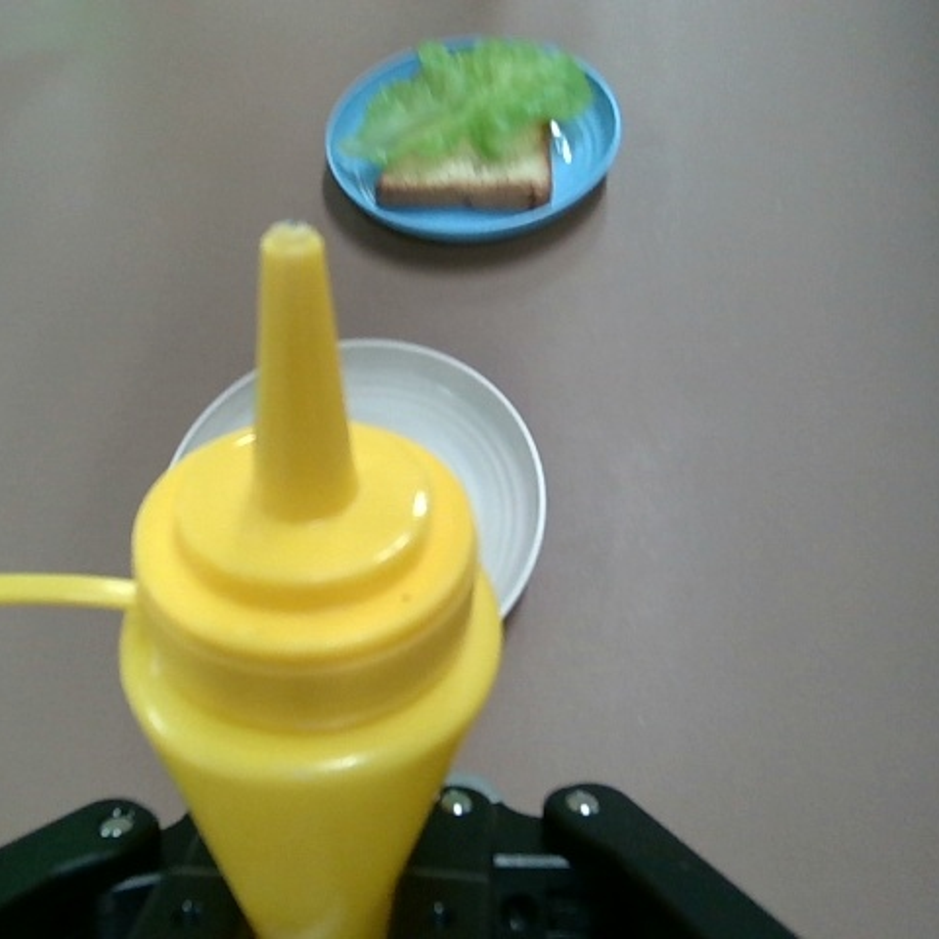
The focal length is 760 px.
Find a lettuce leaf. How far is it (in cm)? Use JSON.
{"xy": [476, 96], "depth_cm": 50.7}
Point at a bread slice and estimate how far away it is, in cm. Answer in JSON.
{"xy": [515, 184], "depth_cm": 48.4}
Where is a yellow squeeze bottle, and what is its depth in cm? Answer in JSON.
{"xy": [312, 630], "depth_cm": 7.0}
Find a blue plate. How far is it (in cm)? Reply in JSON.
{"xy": [585, 141], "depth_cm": 50.6}
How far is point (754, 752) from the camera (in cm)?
32.7
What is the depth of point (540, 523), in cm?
36.0
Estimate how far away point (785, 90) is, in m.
0.531
